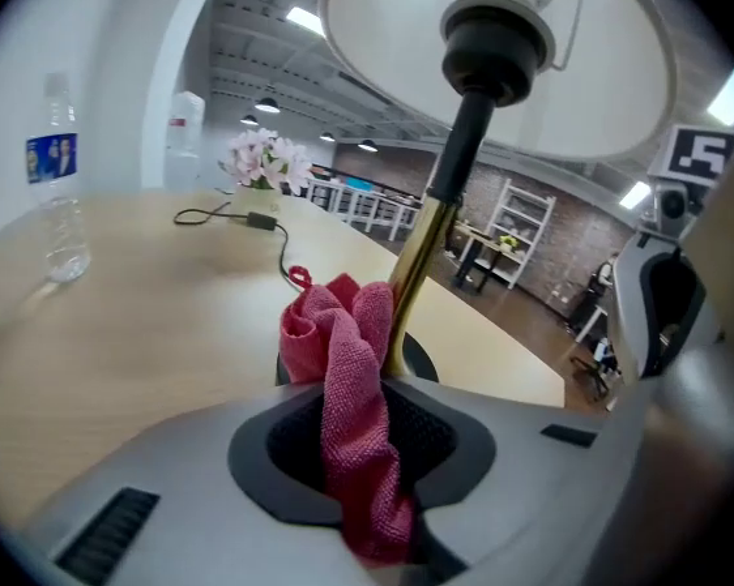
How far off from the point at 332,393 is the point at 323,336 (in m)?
0.03

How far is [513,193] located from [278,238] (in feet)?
15.85

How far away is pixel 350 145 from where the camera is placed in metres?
4.96

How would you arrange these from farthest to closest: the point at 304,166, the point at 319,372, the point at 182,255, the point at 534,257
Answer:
the point at 534,257 → the point at 304,166 → the point at 182,255 → the point at 319,372

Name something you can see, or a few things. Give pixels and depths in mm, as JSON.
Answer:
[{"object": "brass stem", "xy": [419, 261], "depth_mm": 98}, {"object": "pink cloth", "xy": [349, 377], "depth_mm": 83}]

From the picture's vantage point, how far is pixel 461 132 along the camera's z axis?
0.223 ft

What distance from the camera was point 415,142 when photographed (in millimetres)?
4418

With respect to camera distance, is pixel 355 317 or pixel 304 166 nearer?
pixel 355 317

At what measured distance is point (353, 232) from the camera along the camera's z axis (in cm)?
53.2

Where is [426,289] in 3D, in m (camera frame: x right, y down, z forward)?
(0.111, -0.007, 0.361)

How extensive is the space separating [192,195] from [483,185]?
508.7cm

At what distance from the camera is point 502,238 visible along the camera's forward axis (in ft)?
7.15

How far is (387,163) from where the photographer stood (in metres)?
4.98

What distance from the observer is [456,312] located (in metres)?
0.32

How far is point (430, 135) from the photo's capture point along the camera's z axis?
4.08m

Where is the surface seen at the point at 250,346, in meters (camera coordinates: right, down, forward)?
(-0.095, 0.046, 0.145)

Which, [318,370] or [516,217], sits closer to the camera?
[318,370]

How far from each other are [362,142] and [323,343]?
19.849ft
